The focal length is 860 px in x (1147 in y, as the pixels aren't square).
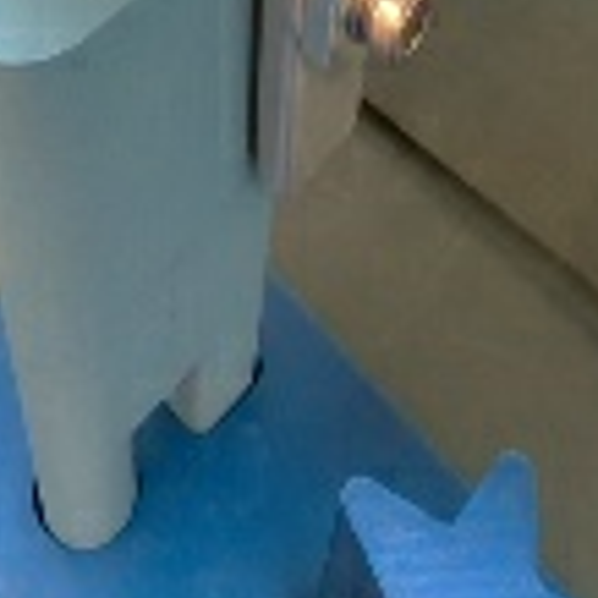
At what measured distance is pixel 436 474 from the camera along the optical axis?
0.622ft

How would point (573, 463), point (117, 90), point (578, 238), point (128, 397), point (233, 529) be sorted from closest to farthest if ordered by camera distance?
1. point (117, 90)
2. point (128, 397)
3. point (233, 529)
4. point (573, 463)
5. point (578, 238)

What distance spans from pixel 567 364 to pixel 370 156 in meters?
0.081

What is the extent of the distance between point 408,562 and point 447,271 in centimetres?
15.2

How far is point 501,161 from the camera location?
0.920ft

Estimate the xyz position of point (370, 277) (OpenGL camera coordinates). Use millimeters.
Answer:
(22, 5, -272)

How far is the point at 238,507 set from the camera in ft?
0.602

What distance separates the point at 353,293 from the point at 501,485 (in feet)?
0.439

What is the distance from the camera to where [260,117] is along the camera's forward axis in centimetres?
13.6

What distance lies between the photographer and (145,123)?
116mm

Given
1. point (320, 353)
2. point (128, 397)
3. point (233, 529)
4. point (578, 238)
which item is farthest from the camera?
point (578, 238)

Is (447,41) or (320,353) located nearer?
(320,353)

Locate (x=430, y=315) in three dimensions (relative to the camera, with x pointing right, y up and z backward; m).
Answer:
(0.039, -0.003, -0.268)

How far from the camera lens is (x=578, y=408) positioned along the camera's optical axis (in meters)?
0.259

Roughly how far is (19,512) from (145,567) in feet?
0.092

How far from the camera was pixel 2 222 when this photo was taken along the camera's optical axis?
4.57 inches

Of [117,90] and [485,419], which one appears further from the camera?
[485,419]

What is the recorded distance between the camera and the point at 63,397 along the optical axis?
0.467ft

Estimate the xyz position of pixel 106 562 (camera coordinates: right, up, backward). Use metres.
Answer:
(-0.040, -0.041, -0.175)

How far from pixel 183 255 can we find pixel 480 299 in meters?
0.149

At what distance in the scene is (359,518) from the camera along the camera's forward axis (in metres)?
0.135

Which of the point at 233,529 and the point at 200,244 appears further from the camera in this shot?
the point at 233,529
